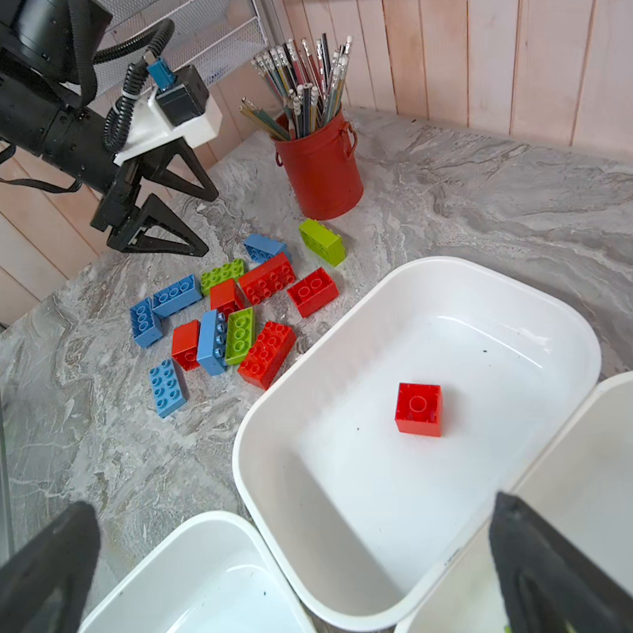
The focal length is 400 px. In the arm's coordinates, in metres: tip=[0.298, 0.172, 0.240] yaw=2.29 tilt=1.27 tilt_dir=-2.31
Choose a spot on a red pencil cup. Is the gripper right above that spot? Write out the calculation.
Red pencil cup: pixel (317, 158)
Going straight down, the gripper lands at: (397, 623)
Error right in the picture ~ -0.008 m
Error up in the picture ~ 0.418 m
Picture right, in the arm's axes = (cos(yaw), sin(yaw)) = (cos(2.29), sin(2.29)) = (-0.659, 0.752)
Picture up, in the arm's axes = (-sin(yaw), cos(yaw)) = (-0.752, -0.659)
Move = error right * picture right + error up * picture up = -0.008 * (-0.659, 0.752) + 0.418 * (-0.752, -0.659) = (-0.309, -0.281) m
New position = tip + move = (0.298, 0.172) + (-0.309, -0.281) = (-0.011, -0.109) m
Length of the move = sqrt((-0.309)**2 + (-0.281)**2) = 0.418 m
Lined up (within 0.02 m)? 0.418 >= 0.02, so no
